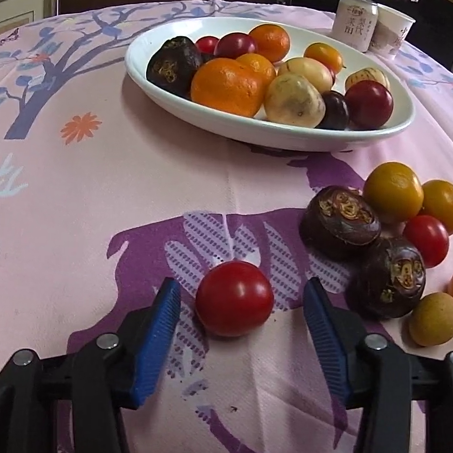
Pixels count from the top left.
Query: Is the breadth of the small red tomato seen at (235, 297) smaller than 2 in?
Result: Yes
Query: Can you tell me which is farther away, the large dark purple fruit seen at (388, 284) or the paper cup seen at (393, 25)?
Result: In terms of distance to the camera, between the large dark purple fruit seen at (388, 284) and the paper cup seen at (393, 25) the larger belongs to the paper cup.
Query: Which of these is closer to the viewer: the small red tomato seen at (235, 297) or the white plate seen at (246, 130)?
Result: Depth-wise, of the small red tomato seen at (235, 297) and the white plate seen at (246, 130), the nearer is the small red tomato.
